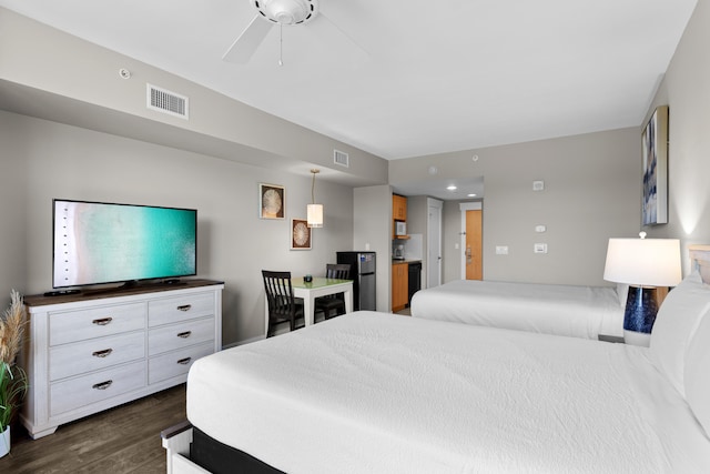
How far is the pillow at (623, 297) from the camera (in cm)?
270.5
